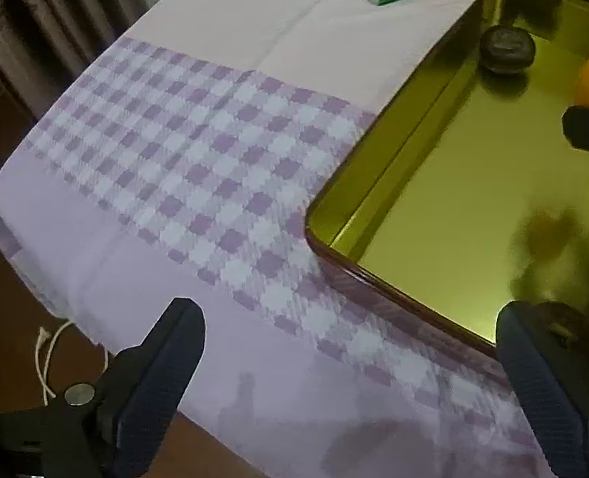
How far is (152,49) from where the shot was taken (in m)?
0.343

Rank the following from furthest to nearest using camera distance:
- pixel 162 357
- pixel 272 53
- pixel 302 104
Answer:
pixel 272 53
pixel 302 104
pixel 162 357

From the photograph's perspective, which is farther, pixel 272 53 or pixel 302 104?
pixel 272 53

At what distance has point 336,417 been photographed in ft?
0.628

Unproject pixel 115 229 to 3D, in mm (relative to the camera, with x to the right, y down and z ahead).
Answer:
(-114, -4, 265)

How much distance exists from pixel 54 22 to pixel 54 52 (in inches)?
3.04

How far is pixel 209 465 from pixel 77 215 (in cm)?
57.5

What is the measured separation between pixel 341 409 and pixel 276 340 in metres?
0.046

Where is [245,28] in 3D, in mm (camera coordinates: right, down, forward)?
(-43, -168, 327)

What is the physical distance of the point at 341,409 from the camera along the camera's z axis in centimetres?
19.2

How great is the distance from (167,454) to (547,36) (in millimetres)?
813

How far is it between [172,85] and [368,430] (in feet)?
0.889

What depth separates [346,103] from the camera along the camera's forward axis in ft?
0.869

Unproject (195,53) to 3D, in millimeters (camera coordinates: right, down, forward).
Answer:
(-83, -147, 326)

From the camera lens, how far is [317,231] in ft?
0.647

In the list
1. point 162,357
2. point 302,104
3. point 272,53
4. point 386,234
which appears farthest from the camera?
point 272,53

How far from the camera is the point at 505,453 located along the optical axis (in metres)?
0.164

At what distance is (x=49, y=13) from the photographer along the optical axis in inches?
32.36

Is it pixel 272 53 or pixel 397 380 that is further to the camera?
pixel 272 53

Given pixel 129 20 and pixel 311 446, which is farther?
pixel 129 20

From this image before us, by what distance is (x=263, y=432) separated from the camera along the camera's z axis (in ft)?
0.644

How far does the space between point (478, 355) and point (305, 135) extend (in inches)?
6.28

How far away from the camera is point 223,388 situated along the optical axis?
8.22 inches
